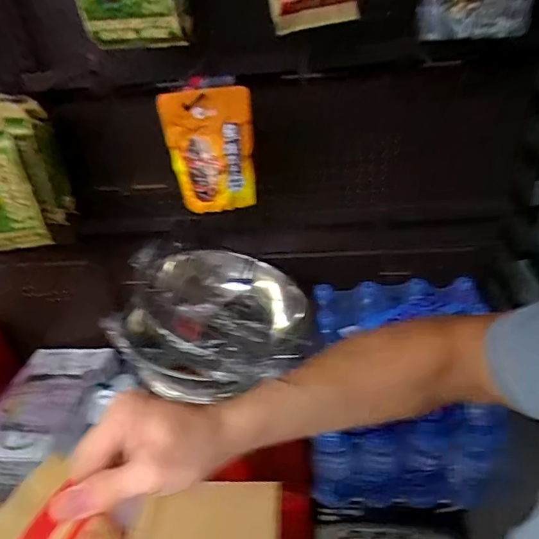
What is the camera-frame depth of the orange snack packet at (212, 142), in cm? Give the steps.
Edge pixels: (203, 88), (203, 213)
Actual size across the view ≈ 21.6 cm
Size in the image = 213 - 88 = 125 px
Focal length ≈ 460 px
Depth = focal length · actual size / size in the image = 460 · 21.6 / 125 = 79.5 cm
